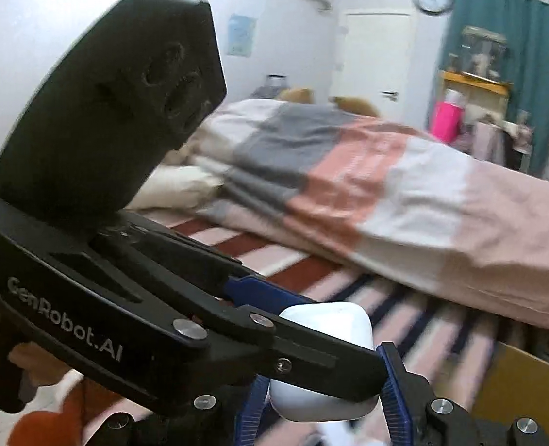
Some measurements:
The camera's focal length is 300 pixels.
<question>Which is nearer to the camera, would you say: the point at x=542, y=349 or the point at x=222, y=124?
(A) the point at x=222, y=124 (B) the point at x=542, y=349</question>
<answer>(B)</answer>
<question>Could you estimate how far the point at x=546, y=304 is from the camera?
(A) 0.204m (B) 0.302m (C) 0.137m</question>
<answer>(B)</answer>
<question>I want to know how far the point at x=497, y=221 is from the camera.
(A) 0.189m (B) 0.852m (C) 0.401m</question>
<answer>(C)</answer>
